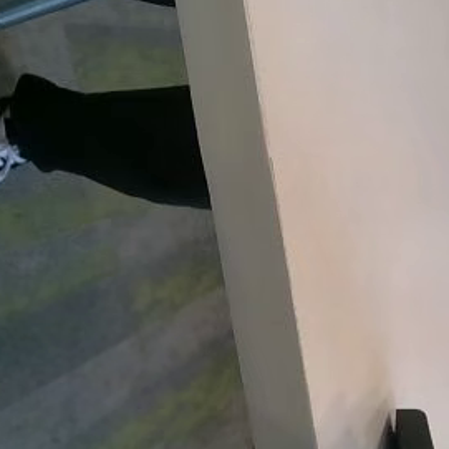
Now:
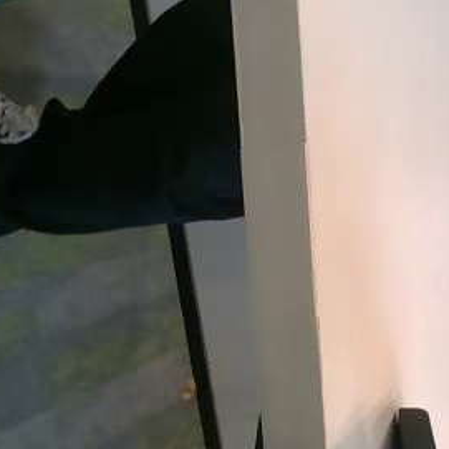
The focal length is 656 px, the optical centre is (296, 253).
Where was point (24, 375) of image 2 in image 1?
[110, 305]
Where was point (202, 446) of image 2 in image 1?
hidden
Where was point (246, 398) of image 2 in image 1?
hidden
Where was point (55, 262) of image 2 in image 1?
[129, 203]
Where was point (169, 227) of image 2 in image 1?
hidden
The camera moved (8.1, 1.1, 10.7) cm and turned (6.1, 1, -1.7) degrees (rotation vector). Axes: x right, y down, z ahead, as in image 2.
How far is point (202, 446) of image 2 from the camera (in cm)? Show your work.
Same point in image 1: hidden, so can't triangulate
Depth ≈ 150.0 cm
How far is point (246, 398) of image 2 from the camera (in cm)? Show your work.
Same point in image 1: hidden, so can't triangulate
Depth ≈ 148.5 cm
